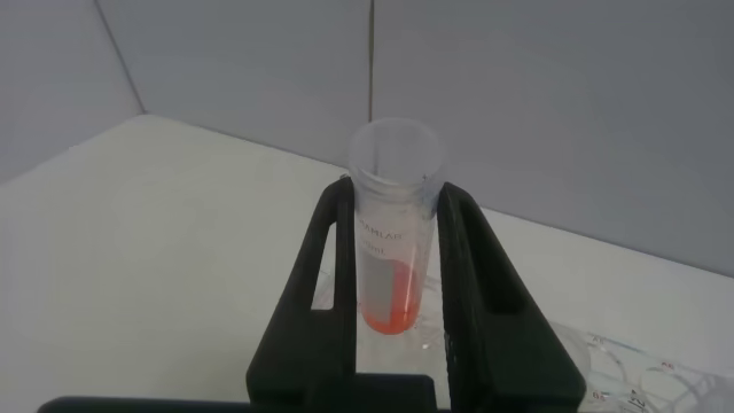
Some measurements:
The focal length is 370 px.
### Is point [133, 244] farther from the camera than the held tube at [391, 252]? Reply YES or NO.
YES

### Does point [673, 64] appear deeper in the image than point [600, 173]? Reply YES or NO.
NO

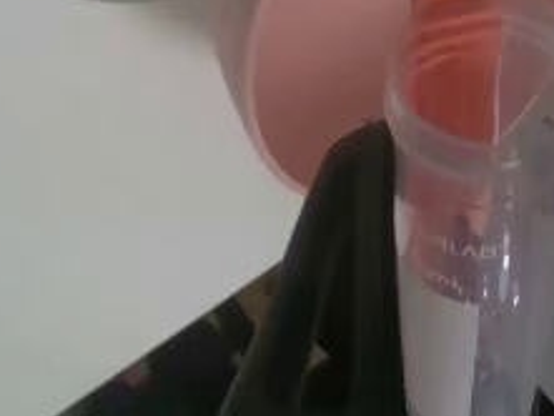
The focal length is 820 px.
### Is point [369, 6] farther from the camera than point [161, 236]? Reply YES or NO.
NO

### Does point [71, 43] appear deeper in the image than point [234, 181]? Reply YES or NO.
NO

